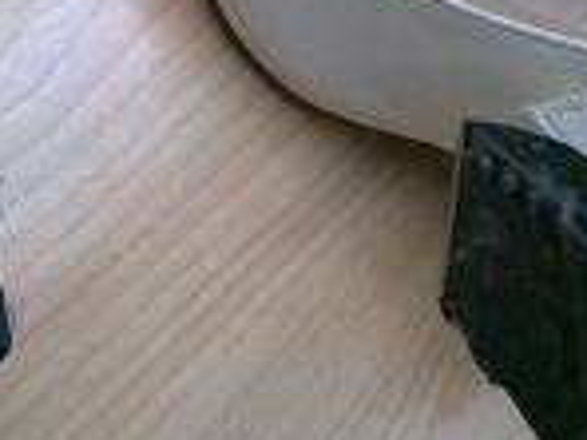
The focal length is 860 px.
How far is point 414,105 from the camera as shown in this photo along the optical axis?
0.18 m

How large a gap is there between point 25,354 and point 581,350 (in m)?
0.11

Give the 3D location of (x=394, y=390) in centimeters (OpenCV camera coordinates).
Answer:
(2.1, 3.7, 19.9)

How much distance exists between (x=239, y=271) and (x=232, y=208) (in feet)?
0.05

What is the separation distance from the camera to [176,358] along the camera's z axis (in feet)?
0.57

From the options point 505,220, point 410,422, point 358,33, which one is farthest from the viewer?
point 410,422

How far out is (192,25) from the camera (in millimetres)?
198

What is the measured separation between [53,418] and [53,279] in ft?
0.09

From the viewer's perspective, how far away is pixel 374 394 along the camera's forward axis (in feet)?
0.64

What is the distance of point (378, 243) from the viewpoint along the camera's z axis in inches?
8.19

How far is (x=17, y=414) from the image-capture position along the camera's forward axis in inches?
6.11

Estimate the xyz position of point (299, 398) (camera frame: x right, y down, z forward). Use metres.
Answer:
(0.000, 0.037, 0.186)

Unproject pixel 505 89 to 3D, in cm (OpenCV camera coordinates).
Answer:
(3.8, -2.4, 16.7)

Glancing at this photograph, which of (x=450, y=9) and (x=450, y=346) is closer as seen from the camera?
(x=450, y=9)

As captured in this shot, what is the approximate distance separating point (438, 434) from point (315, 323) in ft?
0.12

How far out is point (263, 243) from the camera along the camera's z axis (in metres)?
0.19

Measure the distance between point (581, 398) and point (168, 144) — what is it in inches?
4.64

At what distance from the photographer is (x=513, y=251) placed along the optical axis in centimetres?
9.8

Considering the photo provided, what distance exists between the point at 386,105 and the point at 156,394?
0.08 metres

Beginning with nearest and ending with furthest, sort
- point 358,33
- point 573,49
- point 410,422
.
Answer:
point 573,49 < point 358,33 < point 410,422

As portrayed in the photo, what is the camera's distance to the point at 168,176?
0.605 ft

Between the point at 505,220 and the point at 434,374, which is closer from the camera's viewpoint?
the point at 505,220
